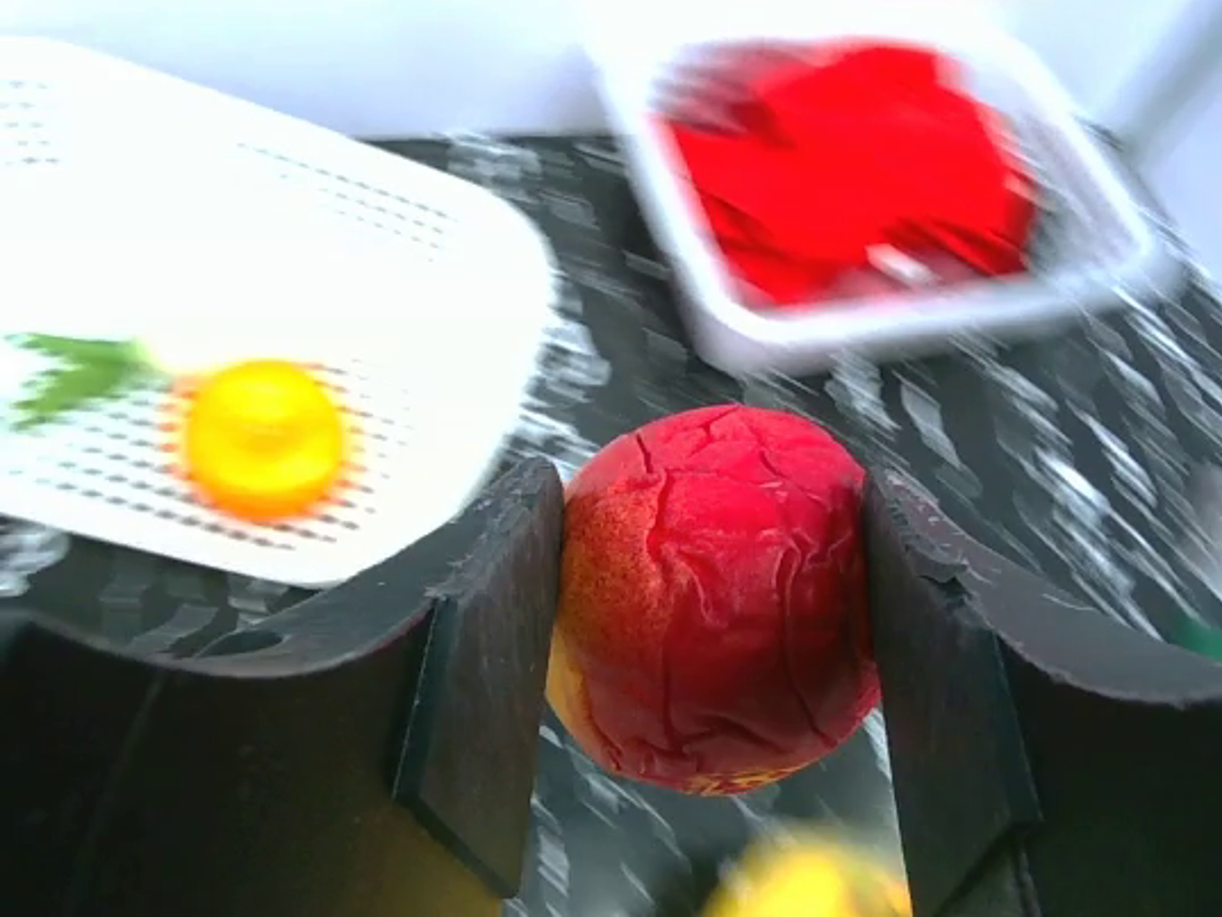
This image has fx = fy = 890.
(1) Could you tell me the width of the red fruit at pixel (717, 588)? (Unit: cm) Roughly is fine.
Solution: 5 cm
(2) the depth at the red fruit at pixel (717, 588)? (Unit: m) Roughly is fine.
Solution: 0.13 m
